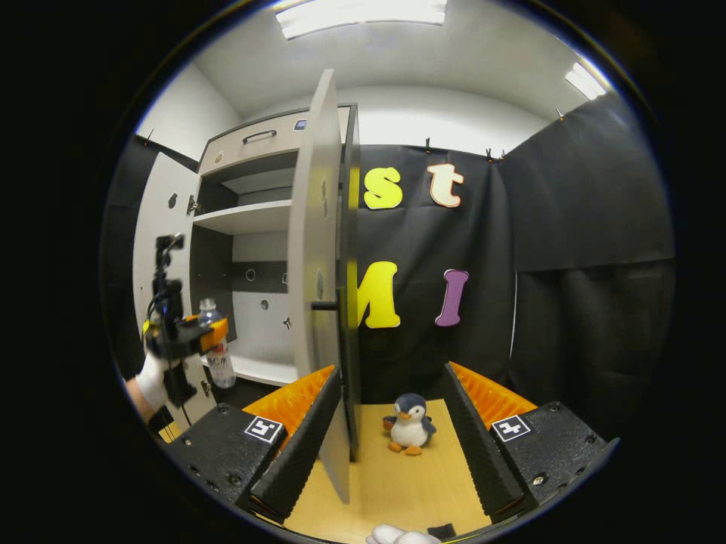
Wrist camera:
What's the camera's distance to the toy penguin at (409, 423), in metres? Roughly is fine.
0.49 metres

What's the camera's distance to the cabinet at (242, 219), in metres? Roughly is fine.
0.57 metres

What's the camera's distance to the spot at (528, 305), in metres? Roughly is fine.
0.94 metres

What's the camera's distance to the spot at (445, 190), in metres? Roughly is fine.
1.08 metres

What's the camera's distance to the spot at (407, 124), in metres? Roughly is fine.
1.12 metres

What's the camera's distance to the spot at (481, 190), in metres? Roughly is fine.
1.07 metres

